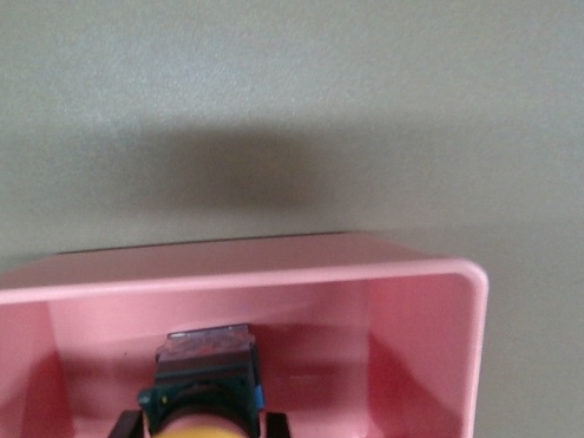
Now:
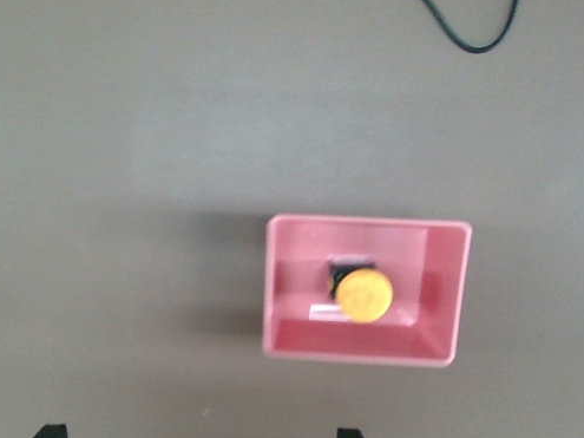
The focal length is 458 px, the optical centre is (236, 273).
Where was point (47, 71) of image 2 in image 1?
out of view
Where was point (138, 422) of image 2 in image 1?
out of view
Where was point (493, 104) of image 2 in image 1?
out of view
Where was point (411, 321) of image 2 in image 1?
[356, 437]
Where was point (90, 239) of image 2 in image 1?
out of view
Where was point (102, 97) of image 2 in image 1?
out of view
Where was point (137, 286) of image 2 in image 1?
out of view
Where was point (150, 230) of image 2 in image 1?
out of view
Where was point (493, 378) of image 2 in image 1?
out of view
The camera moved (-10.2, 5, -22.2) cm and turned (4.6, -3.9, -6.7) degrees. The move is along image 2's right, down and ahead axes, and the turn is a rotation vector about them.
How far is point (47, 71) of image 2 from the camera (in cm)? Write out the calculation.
In image 1: out of view, so can't triangulate
Depth by eye ≈ 40.0 cm
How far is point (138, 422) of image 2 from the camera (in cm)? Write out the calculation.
In image 1: out of view, so can't triangulate
Depth by eye ≈ 45.8 cm
